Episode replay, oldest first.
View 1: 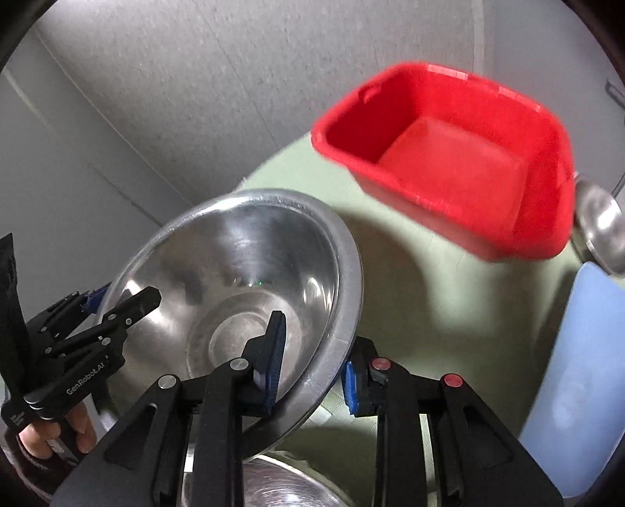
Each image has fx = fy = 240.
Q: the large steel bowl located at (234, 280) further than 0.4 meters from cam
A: No.
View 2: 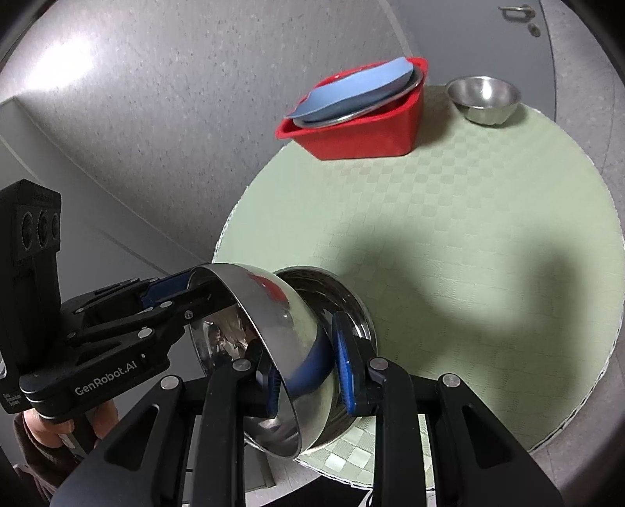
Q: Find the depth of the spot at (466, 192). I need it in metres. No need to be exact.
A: ~0.23 meters.
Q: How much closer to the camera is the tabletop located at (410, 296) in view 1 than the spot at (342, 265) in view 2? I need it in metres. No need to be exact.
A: 0.08 meters.
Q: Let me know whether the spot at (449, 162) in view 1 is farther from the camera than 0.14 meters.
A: Yes.
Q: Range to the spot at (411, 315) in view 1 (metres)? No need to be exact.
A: ~0.19 meters.
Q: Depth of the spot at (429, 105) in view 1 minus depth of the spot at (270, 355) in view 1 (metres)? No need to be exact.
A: ~0.16 meters.
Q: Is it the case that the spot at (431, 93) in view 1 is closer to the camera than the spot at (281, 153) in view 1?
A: Yes.
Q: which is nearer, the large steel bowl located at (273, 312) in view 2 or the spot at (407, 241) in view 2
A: The large steel bowl located at (273, 312) in view 2.
